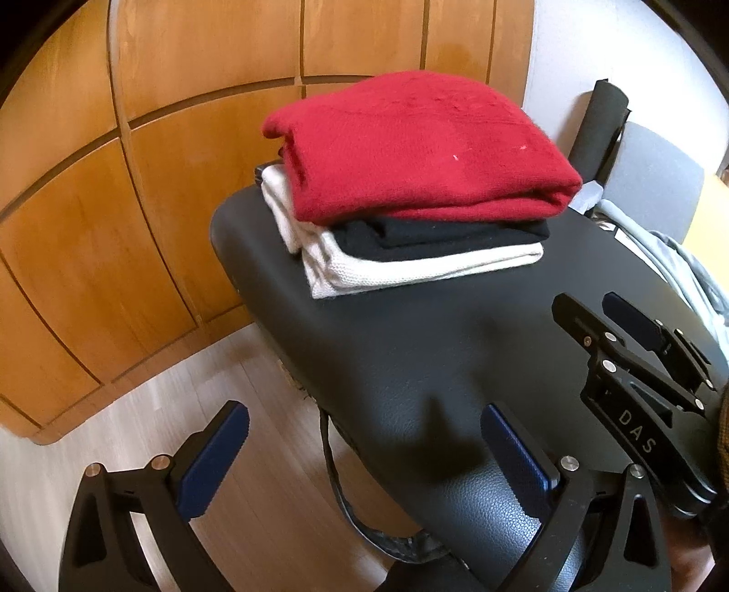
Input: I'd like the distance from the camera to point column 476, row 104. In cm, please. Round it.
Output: 17 cm
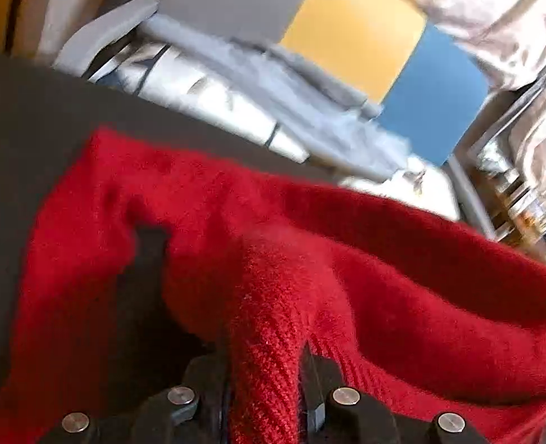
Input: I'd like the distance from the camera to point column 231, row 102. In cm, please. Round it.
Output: 77 cm
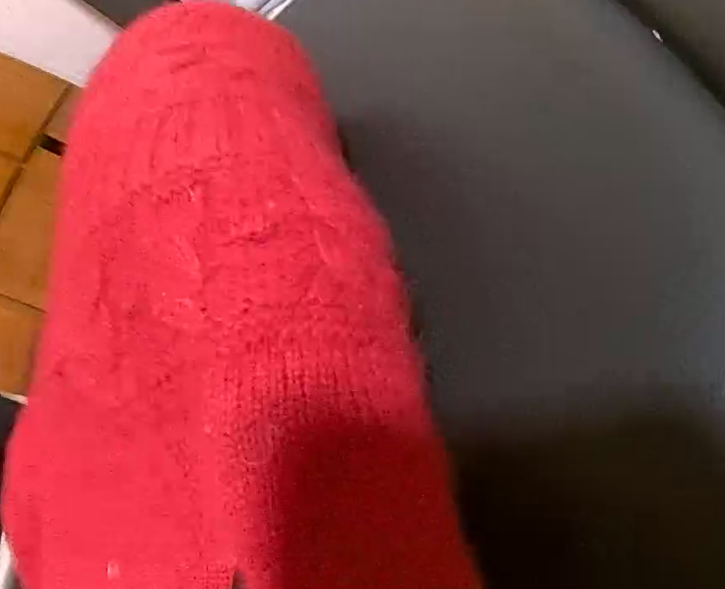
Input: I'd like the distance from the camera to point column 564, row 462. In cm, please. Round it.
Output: 11 cm
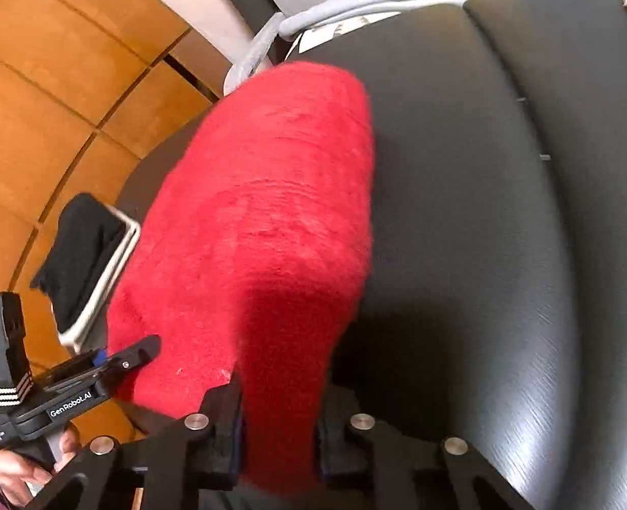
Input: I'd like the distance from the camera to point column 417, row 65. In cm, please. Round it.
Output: 27 cm
